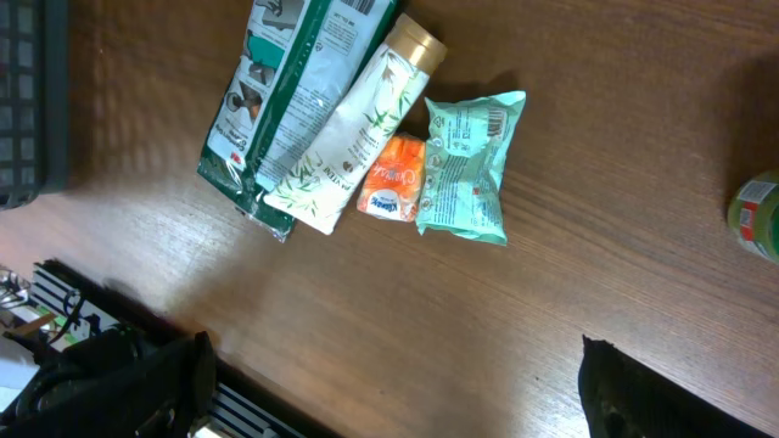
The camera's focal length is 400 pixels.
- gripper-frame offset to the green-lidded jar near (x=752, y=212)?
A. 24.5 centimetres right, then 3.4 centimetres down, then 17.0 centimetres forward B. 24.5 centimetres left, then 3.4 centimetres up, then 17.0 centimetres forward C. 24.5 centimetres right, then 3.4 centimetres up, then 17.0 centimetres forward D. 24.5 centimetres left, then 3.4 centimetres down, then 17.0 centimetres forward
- A
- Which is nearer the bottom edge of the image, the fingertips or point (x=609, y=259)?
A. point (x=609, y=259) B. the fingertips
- B
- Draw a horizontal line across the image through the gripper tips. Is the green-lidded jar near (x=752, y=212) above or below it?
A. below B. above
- B
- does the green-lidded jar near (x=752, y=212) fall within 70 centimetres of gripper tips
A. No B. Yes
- B
